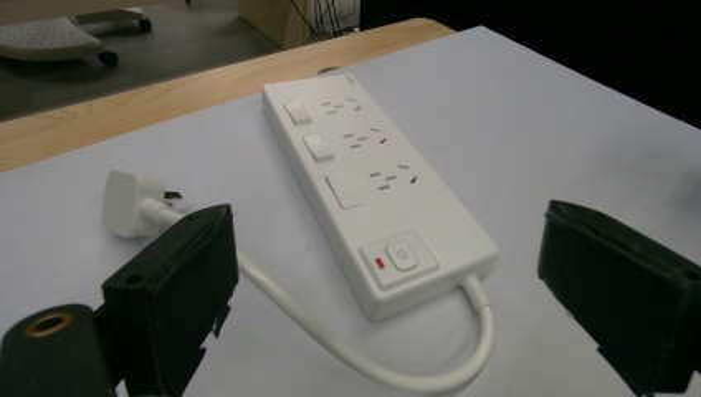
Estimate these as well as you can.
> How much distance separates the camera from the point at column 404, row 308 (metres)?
0.202
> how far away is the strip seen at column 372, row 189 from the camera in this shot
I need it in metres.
0.234
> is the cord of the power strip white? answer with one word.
yes
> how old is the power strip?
i can't tell its age from the photo.
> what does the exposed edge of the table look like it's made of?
it looks like it's made of light wood.
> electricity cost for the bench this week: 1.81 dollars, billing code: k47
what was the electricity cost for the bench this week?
it was 1.81 dollars.
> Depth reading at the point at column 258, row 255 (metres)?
0.220
